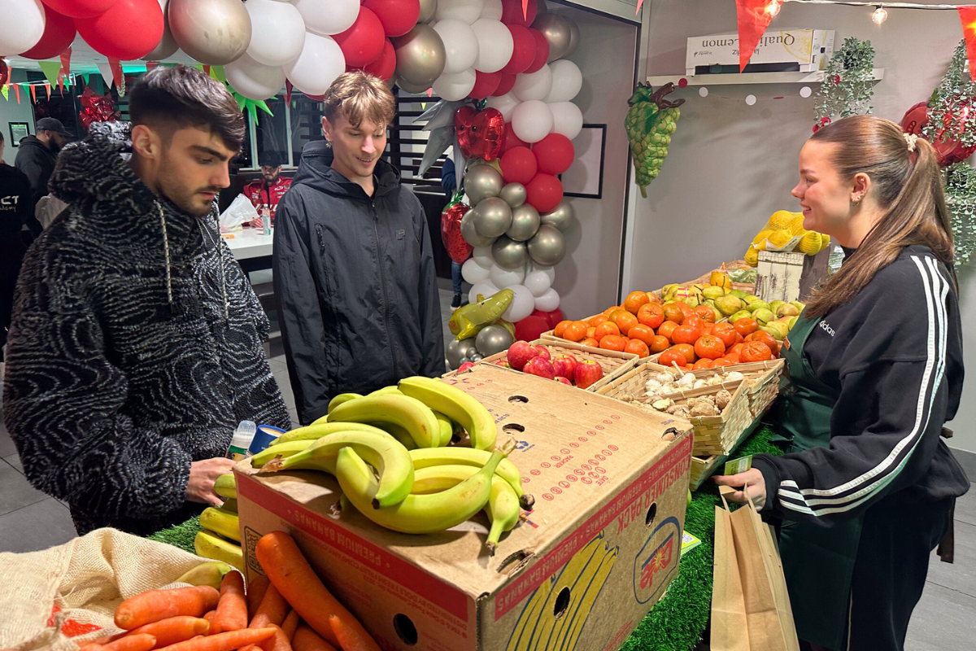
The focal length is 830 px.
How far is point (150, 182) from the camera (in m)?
1.425
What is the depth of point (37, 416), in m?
1.320
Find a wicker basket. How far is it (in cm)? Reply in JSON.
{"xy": [581, 352], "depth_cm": 198.3}
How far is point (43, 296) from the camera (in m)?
1.322
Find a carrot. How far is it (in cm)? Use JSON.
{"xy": [165, 605], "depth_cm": 109.9}
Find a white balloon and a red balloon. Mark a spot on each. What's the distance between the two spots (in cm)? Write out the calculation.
White balloon: at (316, 64), depth ≈ 237.6 cm
Red balloon: at (361, 39), depth ≈ 249.0 cm
Difference across the image ≈ 15.8 cm
Depth difference = 249.0 - 237.6 = 11.4 cm
Total distance = sqrt(difference across the image^2 + depth difference^2) = sqrt(15.8^2 + 11.4^2) = 19.5 cm
